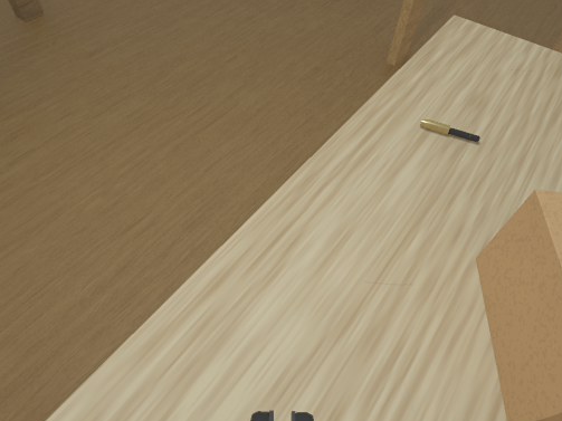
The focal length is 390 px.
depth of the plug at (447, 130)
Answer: approximately 386 mm
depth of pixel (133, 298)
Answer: approximately 1242 mm
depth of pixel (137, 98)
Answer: approximately 1864 mm
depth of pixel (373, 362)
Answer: approximately 250 mm
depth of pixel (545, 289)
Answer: approximately 214 mm
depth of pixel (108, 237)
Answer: approximately 1382 mm
